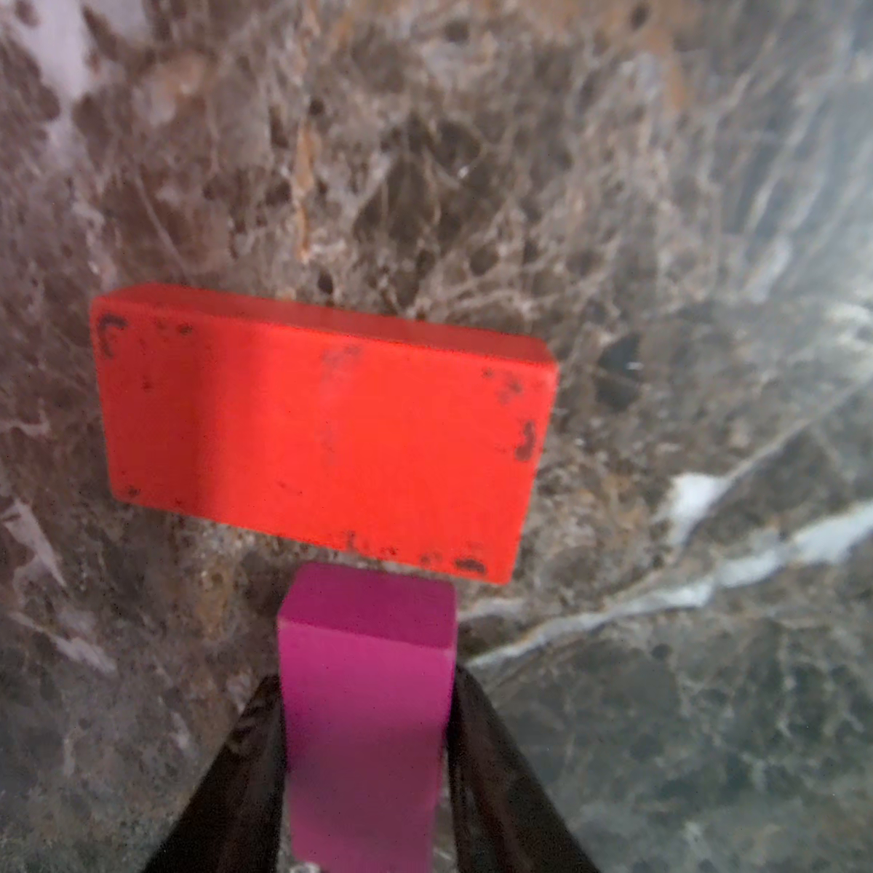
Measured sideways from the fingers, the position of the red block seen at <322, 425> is 0.006 m left.
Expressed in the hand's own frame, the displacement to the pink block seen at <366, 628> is 0.000 m left, 0.026 m up and 0.007 m back.
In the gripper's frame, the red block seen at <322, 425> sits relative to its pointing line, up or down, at 0.058 m up.
